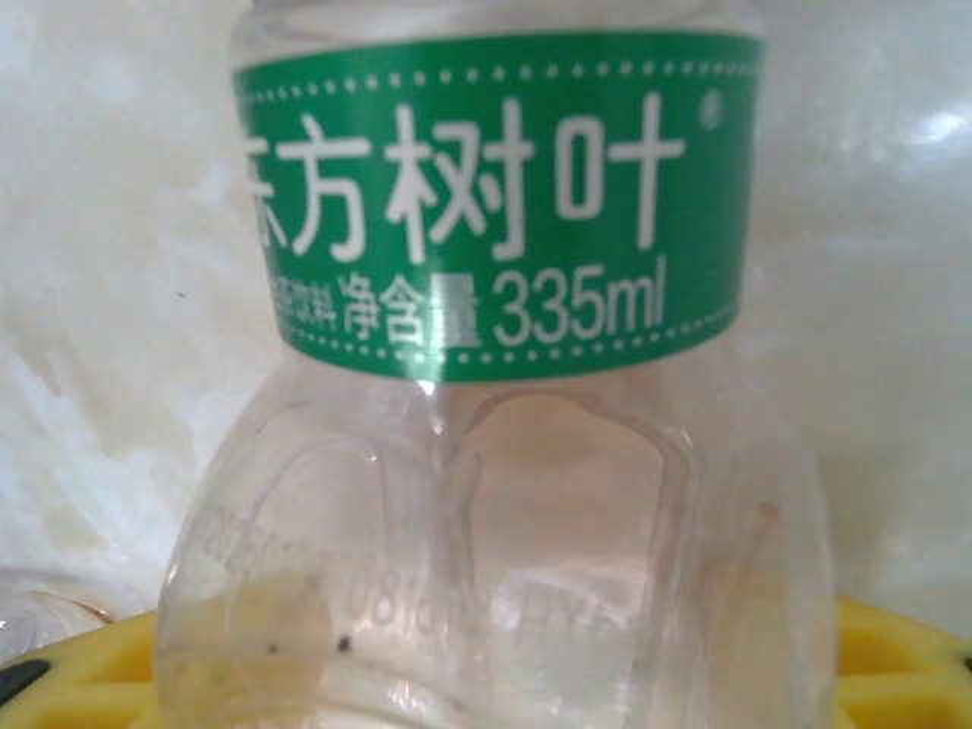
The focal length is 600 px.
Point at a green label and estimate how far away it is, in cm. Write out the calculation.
Position in the image: (488, 208)
Edges: (497, 38), (517, 378)
Span in pixels = √((517 − 497)² + (378 − 38)²) = 341 px
Real span ≈ 3.7 cm
Distance from the camera = focal length × real span ÷ span in pixels = 600 × 3.7 ÷ 341 = 6.5 cm
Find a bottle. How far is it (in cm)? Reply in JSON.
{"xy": [511, 497], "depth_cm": 9.5}
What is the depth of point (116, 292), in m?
0.114
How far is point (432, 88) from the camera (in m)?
0.059
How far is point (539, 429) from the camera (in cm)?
9.1
